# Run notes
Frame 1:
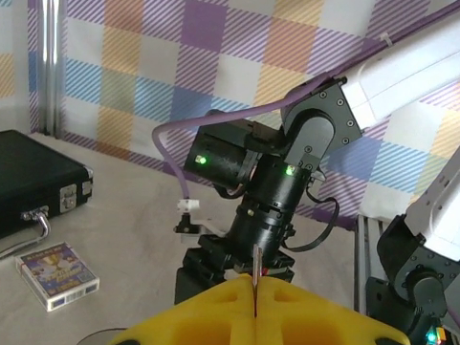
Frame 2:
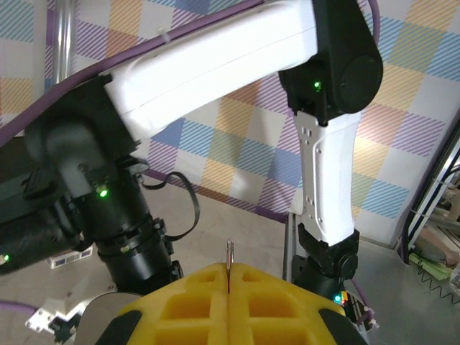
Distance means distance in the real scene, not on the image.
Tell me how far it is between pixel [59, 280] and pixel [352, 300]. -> approximately 47.8 cm
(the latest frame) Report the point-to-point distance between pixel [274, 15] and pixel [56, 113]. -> approximately 18.1 cm
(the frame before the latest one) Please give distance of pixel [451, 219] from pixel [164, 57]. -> approximately 62.1 cm
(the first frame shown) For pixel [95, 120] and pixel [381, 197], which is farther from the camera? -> pixel [95, 120]
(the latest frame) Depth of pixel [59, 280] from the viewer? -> approximately 38.6 cm
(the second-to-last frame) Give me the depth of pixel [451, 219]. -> approximately 37.8 cm
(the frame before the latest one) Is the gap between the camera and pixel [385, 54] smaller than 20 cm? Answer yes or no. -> no
